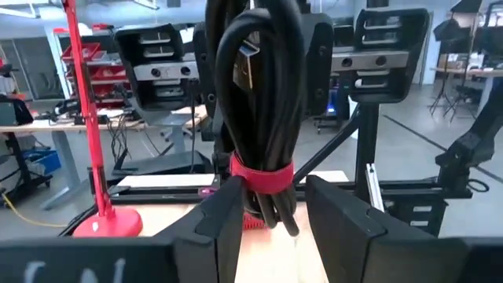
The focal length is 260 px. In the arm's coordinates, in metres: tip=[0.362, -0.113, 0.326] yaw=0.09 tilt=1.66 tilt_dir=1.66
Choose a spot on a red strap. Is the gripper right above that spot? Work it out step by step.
Red strap: at (268, 183)
Where the gripper would land: (277, 188)
Offset right in the image ≈ -0.004 m
Offset up in the image ≈ -0.005 m
Image right, in the arm's axes = (cos(yaw), sin(yaw)) = (cos(0.09), sin(0.09)) = (0.996, 0.090)
Image up, in the arm's axes = (-sin(yaw), cos(yaw)) = (-0.090, 0.996)
Move = offset right × image right + offset up × image up = -0.004 × (0.996, 0.090) + (-0.005) × (-0.090, 0.996) = (-0.004, -0.005) m
New position = tip + move = (0.362, -0.113) + (-0.004, -0.005) = (0.358, -0.118) m
Length of the move = √((-0.004)² + (-0.005)²) = 0.006 m
Lined up (within 0.02 m)? 0.006 < 0.02, so yes
